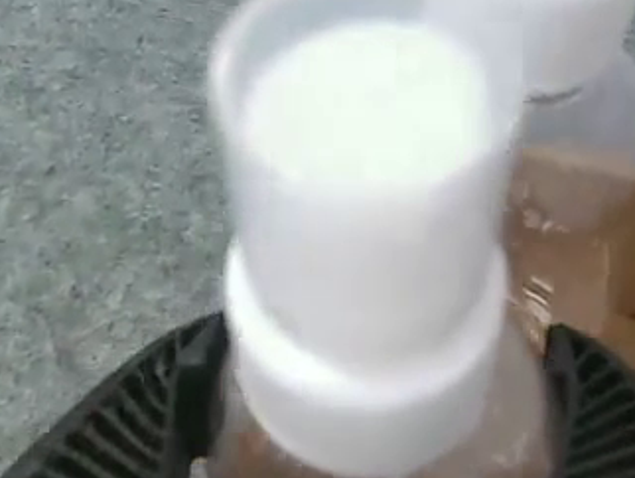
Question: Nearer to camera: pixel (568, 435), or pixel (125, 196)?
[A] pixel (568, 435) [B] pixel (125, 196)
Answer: [A] pixel (568, 435)

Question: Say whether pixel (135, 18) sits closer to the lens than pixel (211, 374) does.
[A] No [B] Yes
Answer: [A] No

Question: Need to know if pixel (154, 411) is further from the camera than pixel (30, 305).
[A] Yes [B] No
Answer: [B] No

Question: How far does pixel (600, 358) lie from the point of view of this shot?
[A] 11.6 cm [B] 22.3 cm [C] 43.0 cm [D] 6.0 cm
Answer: [A] 11.6 cm

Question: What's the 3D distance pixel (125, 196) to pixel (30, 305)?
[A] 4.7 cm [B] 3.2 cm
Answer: [A] 4.7 cm

